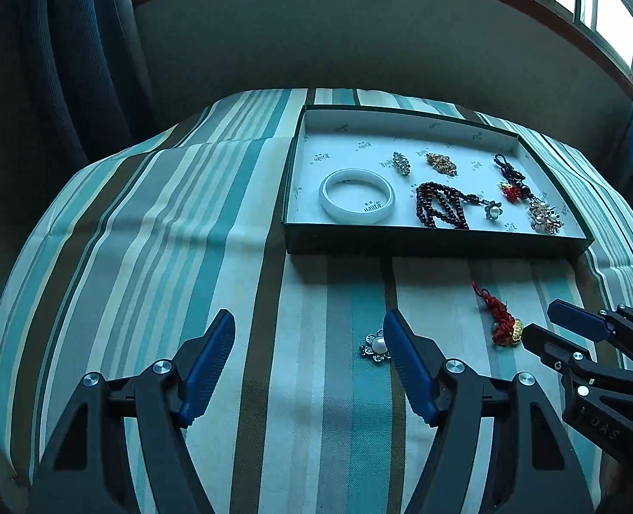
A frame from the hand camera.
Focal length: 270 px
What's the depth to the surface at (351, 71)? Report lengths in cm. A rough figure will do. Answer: approx. 61 cm
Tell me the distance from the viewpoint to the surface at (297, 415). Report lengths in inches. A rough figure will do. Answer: approx. 5 in
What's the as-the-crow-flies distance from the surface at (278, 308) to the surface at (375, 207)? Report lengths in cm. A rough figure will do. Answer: approx. 13 cm
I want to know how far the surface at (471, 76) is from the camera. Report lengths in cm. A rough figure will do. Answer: approx. 56 cm
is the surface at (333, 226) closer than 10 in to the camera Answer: yes
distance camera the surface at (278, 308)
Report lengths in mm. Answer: approx. 178 mm
